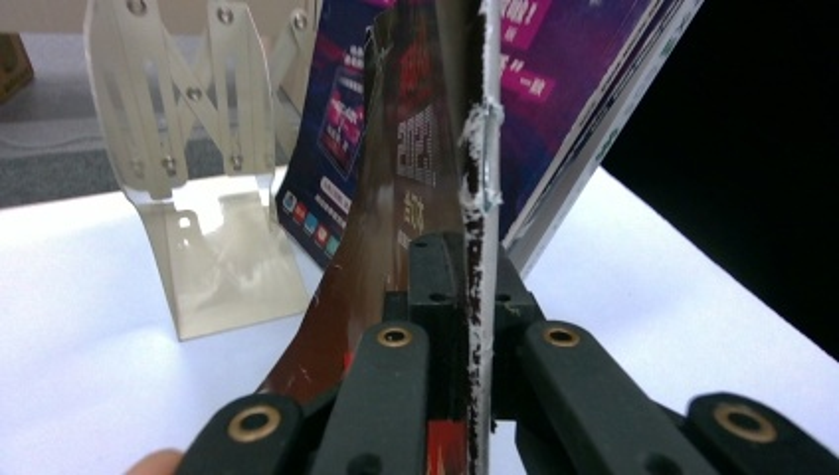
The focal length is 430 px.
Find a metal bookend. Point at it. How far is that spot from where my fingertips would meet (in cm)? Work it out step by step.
Where the fingertips would meet: at (455, 266), depth ≈ 11.4 cm
Metal bookend: at (228, 270), depth ≈ 31.4 cm
Ahead = object depth − fingertip depth = 31.4 − 11.4 = 20.0 cm
Right of the fingertips ≈ -14.9 cm
Down from the fingertips ≈ 1.6 cm
Total distance = √(ahead² + right² + down²) = √(20.0² + (-14.9)² + 1.6²) = 25.0 cm
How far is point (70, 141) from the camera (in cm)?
133.5
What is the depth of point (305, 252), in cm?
34.1
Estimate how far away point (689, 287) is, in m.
0.413
